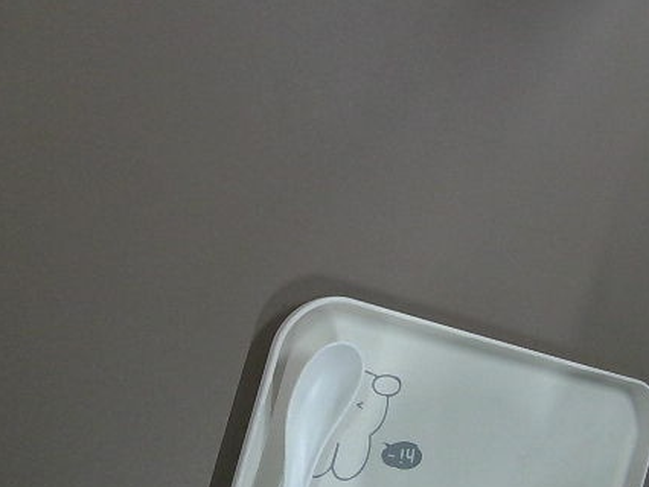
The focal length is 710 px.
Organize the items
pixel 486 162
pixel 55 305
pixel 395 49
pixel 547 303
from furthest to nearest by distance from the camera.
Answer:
1. pixel 547 303
2. pixel 486 162
3. pixel 395 49
4. pixel 55 305

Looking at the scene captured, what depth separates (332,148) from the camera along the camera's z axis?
0.37m

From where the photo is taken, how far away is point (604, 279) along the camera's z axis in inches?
18.47

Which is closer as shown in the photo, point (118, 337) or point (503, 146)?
point (118, 337)

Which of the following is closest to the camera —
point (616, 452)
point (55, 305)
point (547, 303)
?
point (55, 305)

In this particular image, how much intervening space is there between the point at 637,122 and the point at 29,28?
37.2 centimetres

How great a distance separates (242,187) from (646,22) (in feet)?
0.99

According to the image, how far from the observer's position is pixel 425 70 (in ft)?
1.29

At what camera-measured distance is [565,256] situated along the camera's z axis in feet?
1.48

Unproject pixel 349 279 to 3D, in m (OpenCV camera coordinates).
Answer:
(0.014, 0.019, 0.381)

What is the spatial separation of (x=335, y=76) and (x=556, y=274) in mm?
195

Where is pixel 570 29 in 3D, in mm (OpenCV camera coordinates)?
(151, -131, 439)

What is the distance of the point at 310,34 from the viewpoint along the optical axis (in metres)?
0.36

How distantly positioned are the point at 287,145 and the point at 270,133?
1.1 centimetres

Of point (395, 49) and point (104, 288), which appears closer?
point (104, 288)

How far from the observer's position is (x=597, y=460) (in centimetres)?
47.9

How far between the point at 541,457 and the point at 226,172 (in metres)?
0.28

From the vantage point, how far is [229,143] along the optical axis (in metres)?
0.35

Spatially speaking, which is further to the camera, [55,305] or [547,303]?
[547,303]

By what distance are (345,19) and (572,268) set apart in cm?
21.7

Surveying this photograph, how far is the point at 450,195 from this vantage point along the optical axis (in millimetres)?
407

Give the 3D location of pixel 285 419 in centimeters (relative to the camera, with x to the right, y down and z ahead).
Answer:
(-2.0, 8.9, 35.5)

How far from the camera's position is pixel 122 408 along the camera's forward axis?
13.05 inches
